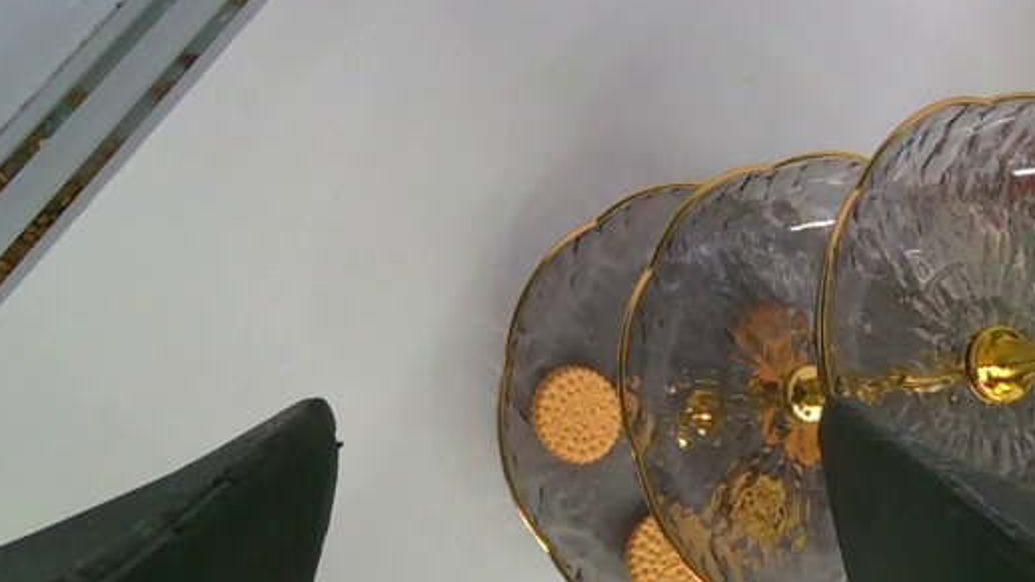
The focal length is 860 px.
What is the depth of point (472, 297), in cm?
44.6
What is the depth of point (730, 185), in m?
0.324
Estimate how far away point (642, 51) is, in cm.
50.5
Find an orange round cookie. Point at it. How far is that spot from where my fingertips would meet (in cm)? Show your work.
Where the fingertips would meet: at (578, 418), depth ≈ 14.9 cm
Orange round cookie: at (574, 403), depth ≈ 43.8 cm
Forward = object depth − fingertip depth = 43.8 − 14.9 = 28.9 cm
Right of the fingertips ≈ -0.5 cm
Down from the fingertips ≈ 2.7 cm
Total distance = √(forward² + right² + down²) = √(28.9² + (-0.5)² + 2.7²) = 29.0 cm
